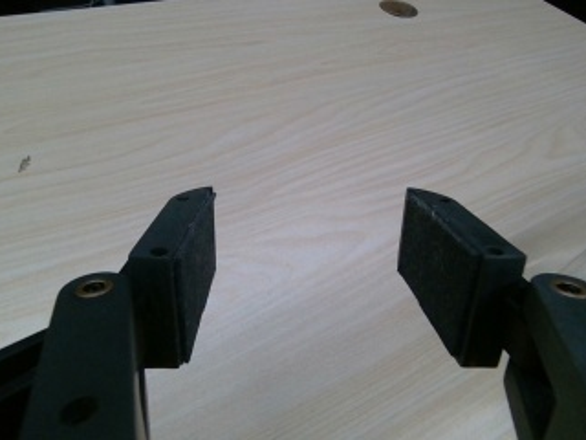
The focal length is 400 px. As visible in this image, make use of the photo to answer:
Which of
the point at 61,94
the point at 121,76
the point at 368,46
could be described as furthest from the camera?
the point at 368,46

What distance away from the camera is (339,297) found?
0.773 ft

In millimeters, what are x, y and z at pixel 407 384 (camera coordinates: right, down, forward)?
(60, 86, 210)

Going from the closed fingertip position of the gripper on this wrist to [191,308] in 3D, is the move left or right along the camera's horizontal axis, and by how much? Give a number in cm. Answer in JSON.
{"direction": "left", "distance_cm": 2.9}

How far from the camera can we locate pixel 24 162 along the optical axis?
268mm

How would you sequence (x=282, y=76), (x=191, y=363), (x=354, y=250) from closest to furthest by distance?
(x=191, y=363) → (x=354, y=250) → (x=282, y=76)

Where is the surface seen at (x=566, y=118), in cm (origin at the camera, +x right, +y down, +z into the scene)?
(26.7, -9.9, 39.2)

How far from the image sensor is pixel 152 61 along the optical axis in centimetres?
36.1

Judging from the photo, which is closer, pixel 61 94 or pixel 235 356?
pixel 235 356

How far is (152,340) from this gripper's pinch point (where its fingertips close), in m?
0.053

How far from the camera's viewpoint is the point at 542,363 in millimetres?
66

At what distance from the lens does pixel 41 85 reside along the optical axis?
0.320 metres

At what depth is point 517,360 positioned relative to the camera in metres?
0.077

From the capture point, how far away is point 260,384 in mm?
199

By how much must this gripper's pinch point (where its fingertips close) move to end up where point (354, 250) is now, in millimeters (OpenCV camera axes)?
(32, 18, 147)

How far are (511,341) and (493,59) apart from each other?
46.1cm

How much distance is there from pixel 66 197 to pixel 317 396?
19.8 cm

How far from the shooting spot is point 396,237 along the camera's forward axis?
0.270 meters

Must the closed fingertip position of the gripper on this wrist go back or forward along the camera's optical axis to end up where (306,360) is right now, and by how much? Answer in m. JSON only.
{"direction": "forward", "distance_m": 0.098}

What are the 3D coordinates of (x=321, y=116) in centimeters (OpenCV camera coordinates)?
(2.4, -8.9, 34.2)

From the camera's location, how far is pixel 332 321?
22.6cm

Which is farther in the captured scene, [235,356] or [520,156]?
[520,156]

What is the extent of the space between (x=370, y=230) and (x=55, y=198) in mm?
208

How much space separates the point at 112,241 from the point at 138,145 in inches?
3.39

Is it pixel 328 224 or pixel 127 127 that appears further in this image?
pixel 127 127

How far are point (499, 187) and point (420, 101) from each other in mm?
114

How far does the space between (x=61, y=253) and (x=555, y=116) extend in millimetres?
442
